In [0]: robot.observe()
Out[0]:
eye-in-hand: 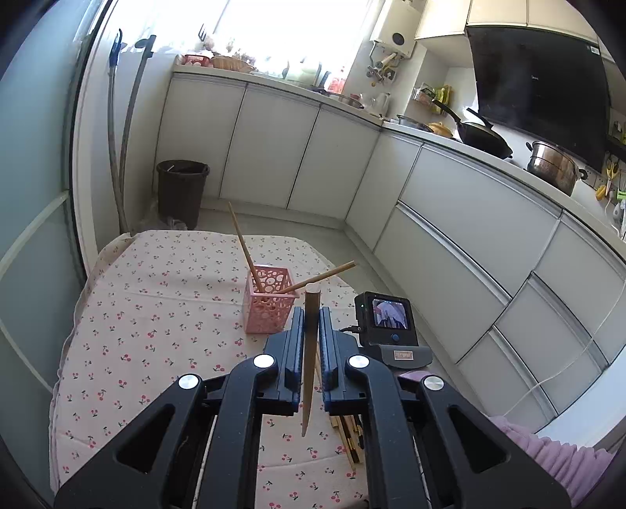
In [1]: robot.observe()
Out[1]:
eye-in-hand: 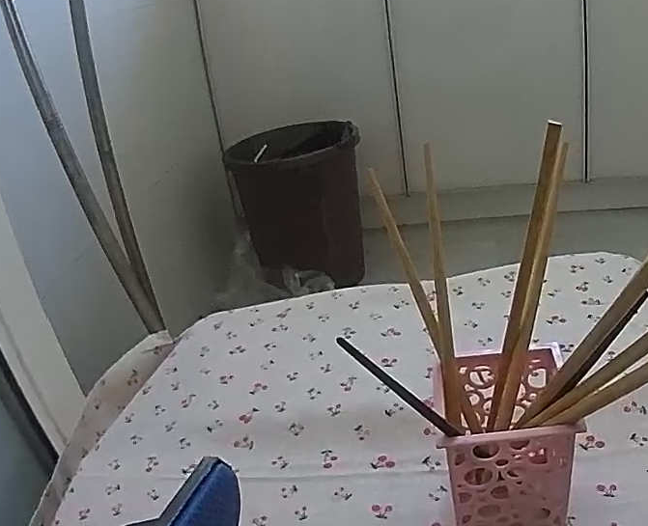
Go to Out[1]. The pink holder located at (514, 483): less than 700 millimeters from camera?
yes
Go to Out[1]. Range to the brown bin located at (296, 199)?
It's about 1043 millimeters away.
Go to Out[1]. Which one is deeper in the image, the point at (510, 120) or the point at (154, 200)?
the point at (510, 120)
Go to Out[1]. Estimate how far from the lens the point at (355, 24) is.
Around 1153 millimeters.
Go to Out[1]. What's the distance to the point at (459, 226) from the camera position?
It's roughly 1321 millimeters from the lens.
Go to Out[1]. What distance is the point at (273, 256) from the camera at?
Depth: 1118 millimeters.
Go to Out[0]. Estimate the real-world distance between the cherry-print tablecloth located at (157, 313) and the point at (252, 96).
approx 1091 millimeters
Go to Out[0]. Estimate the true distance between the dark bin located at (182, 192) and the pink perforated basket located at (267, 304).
I'd say 797 millimeters.
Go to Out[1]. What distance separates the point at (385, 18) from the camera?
I'd estimate 1139 millimeters.
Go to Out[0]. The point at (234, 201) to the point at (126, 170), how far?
roughly 669 millimeters
